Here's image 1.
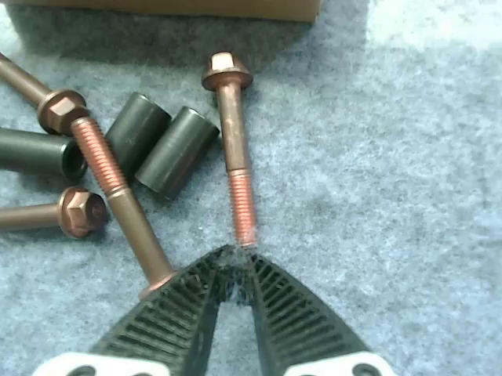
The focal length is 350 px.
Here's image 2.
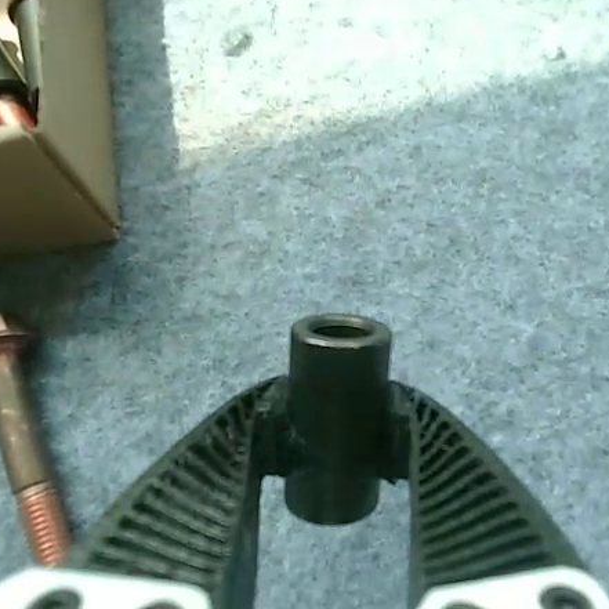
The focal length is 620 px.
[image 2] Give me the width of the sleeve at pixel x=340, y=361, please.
18 millimetres
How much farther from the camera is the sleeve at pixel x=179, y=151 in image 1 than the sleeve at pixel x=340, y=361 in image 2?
31 millimetres
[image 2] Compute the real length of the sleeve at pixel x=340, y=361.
38 millimetres
